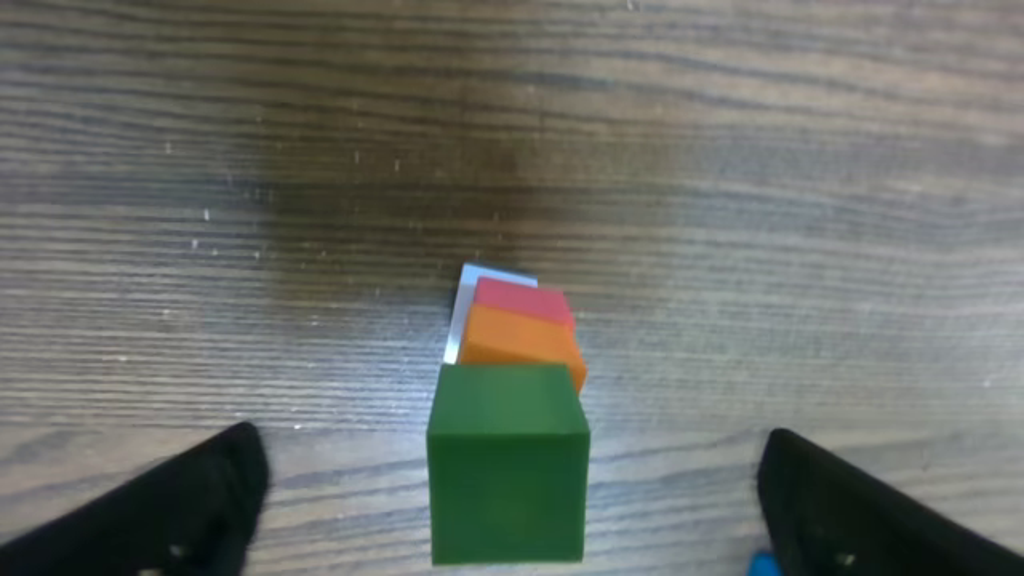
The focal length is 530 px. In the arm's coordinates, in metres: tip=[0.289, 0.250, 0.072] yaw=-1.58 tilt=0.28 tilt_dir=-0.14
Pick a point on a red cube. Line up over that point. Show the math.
Red cube: at (522, 293)
Spot straight below the gripper: (511, 454)
Error right in the image ≈ 0.004 m
Error up in the image ≈ 0.018 m
Image right, in the arm's axes = (cos(yaw), sin(yaw)) = (cos(-1.58), sin(-1.58)) = (-0.009, -1.000)
Image up, in the arm's axes = (-sin(yaw), cos(yaw)) = (1.000, -0.009)
Move = error right × image right + error up × image up = 0.004 × (-0.009, -1.000) + 0.018 × (1.000, -0.009) = (0.018, -0.004) m
New position = tip + move = (0.289, 0.250) + (0.018, -0.004) = (0.307, 0.246) m
Distance to move = √(0.018² + (-0.004)²) = 0.018 m
Lined up before moving (within 0.02 m)? 0.018 < 0.02, so yes
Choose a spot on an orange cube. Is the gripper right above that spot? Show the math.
Orange cube: at (516, 340)
Spot straight below the gripper: (511, 454)
Error right in the image ≈ 0.001 m
Error up in the image ≈ 0.015 m
Image right, in the arm's axes = (cos(yaw), sin(yaw)) = (cos(-1.58), sin(-1.58)) = (-0.009, -1.000)
Image up, in the arm's axes = (-sin(yaw), cos(yaw)) = (1.000, -0.009)
Move = error right × image right + error up × image up = 0.001 × (-0.009, -1.000) + 0.015 × (1.000, -0.009) = (0.015, -0.001) m
New position = tip + move = (0.289, 0.250) + (0.015, -0.001) = (0.304, 0.249) m
Distance to move = √(0.015² + (-0.001)²) = 0.015 m
Lined up (within 0.02 m)? 0.015 < 0.02, so yes
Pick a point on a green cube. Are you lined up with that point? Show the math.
Green cube: at (508, 463)
Spot straight below the gripper: (511, 454)
Error right in the image ≈ -0.001 m
Error up in the image ≈ 0.004 m
Image right, in the arm's axes = (cos(yaw), sin(yaw)) = (cos(-1.58), sin(-1.58)) = (-0.009, -1.000)
Image up, in the arm's axes = (-sin(yaw), cos(yaw)) = (1.000, -0.009)
Move = error right × image right + error up × image up = -0.001 × (-0.009, -1.000) + 0.004 × (1.000, -0.009) = (0.004, 0.001) m
New position = tip + move = (0.289, 0.250) + (0.004, 0.001) = (0.293, 0.251) m
Distance to move = √(0.004² + 0.001²) = 0.004 m
Lined up (within 0.02 m)? 0.004 < 0.02, so yes
